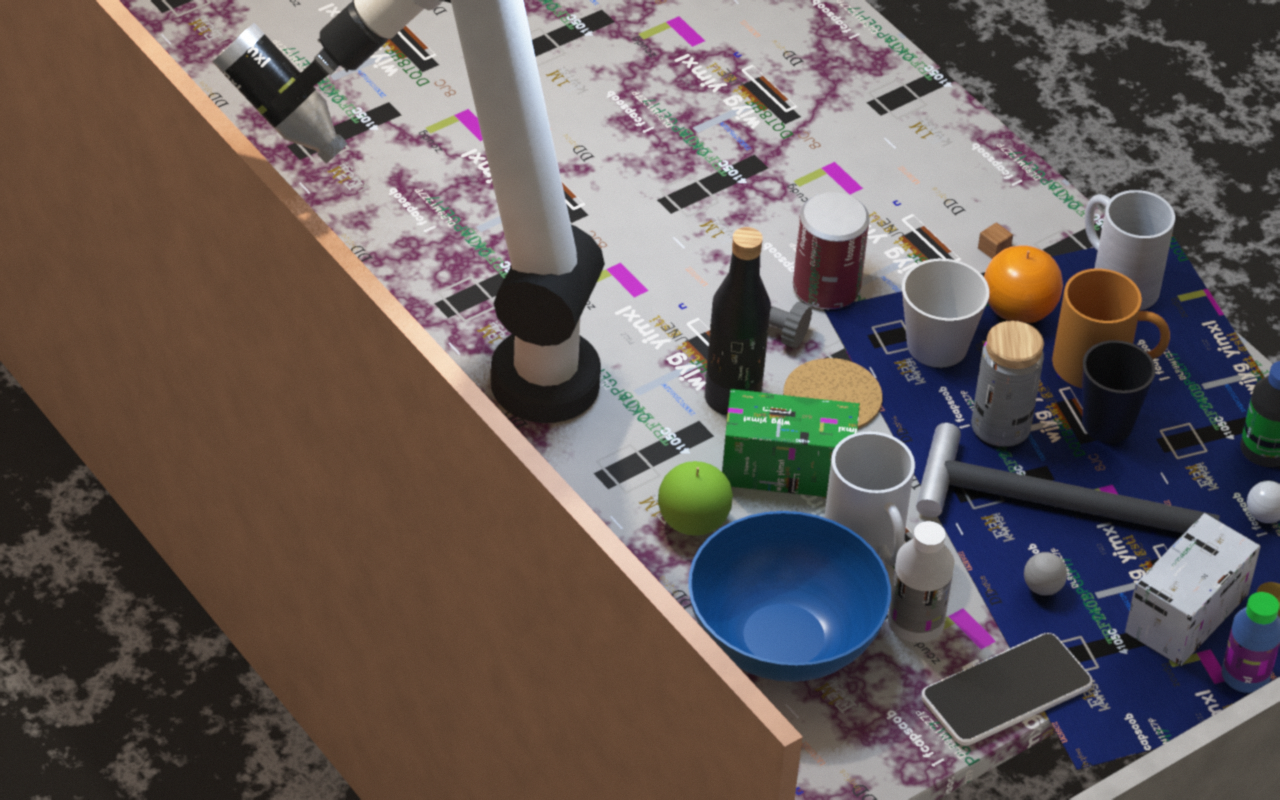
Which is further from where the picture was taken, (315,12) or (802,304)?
(315,12)

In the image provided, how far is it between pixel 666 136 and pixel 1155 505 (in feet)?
2.448

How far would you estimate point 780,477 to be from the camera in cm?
387.8

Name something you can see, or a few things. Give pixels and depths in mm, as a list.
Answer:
- jar [1008, 383]: 3876 mm

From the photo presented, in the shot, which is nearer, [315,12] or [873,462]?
[873,462]

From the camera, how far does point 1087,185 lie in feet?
16.880

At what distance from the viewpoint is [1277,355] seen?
4939 millimetres

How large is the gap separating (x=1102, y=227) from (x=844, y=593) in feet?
1.830

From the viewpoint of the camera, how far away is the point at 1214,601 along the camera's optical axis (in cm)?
374.0

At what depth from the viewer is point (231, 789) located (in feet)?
14.352

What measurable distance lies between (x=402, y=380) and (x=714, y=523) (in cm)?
34.4

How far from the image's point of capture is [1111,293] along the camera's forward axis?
401.4cm

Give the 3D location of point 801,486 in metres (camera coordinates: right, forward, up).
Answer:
(0.165, 3.884, -0.088)

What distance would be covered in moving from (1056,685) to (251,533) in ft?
3.418

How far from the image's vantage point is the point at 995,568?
12.583 feet

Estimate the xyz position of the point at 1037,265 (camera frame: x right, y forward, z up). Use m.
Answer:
(0.421, 4.031, 0.142)

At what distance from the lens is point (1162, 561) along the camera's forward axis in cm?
375.2

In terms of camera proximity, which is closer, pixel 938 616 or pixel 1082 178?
pixel 938 616
